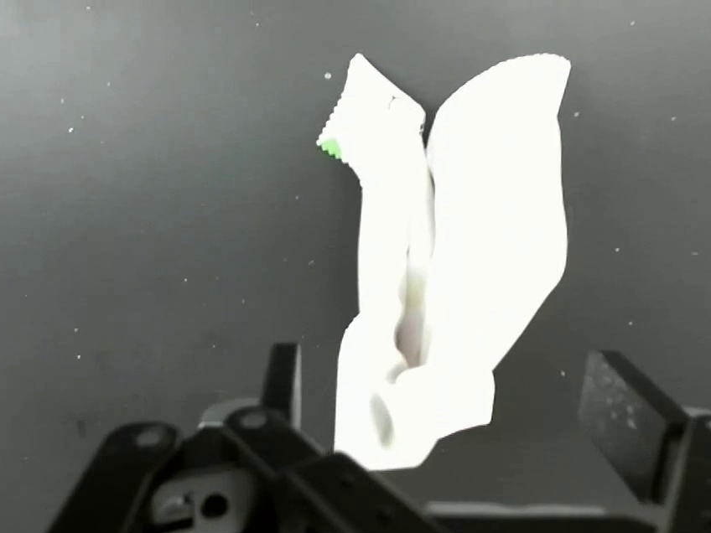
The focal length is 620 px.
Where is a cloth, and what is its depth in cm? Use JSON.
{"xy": [497, 210], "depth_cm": 21.5}
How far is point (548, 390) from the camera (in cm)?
27.5
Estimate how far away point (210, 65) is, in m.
0.27
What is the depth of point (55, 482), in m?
0.34
